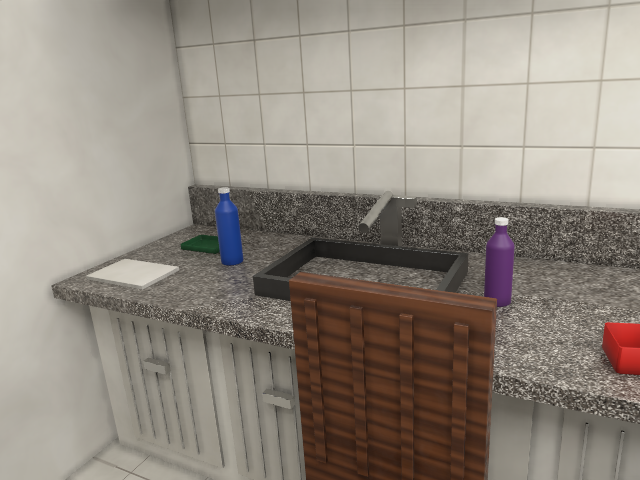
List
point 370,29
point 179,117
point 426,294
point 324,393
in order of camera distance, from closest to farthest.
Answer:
point 426,294 < point 324,393 < point 370,29 < point 179,117

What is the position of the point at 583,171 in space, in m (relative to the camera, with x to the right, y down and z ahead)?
(1.032, -0.268, 2.022)

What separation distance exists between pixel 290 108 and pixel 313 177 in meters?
0.35

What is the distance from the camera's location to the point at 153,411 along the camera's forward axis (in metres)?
2.32

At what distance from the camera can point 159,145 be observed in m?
2.68

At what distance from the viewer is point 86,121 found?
7.478 feet

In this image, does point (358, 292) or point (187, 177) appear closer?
point (358, 292)

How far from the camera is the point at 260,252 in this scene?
2433 millimetres

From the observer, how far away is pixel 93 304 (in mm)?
2103

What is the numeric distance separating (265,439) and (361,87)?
155.4 centimetres

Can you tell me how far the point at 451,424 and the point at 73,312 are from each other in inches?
71.07

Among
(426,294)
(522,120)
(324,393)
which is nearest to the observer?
(426,294)

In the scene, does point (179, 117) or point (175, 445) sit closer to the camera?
point (175, 445)

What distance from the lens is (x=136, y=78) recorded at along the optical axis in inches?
98.63

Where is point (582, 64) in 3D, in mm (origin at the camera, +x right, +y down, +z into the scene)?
(972, -650, 1913)

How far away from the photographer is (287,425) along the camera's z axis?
1.96 meters

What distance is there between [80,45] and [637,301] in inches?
94.03

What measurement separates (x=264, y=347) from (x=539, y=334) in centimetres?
93.2

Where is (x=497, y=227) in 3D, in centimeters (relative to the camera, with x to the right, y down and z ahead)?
(58.3, -4.1, 169.7)

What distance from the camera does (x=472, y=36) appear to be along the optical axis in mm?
2053

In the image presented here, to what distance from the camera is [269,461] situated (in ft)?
6.79

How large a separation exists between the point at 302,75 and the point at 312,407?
1633 mm

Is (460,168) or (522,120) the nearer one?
(522,120)
